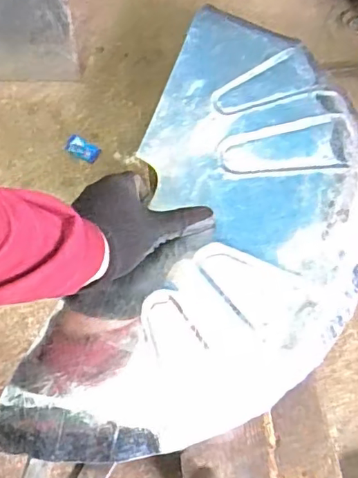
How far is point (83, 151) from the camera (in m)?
0.707
